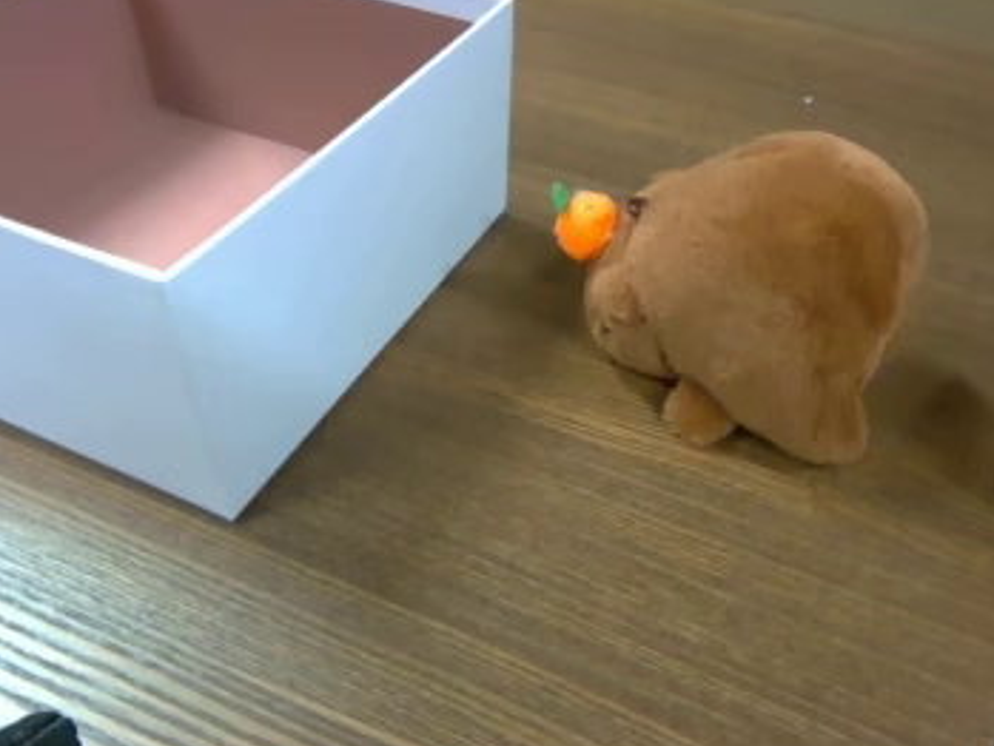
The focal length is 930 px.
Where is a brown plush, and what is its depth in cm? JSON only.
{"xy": [756, 271], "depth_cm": 26.8}
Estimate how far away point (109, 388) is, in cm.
25.3
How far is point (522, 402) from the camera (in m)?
0.319
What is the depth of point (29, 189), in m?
0.376
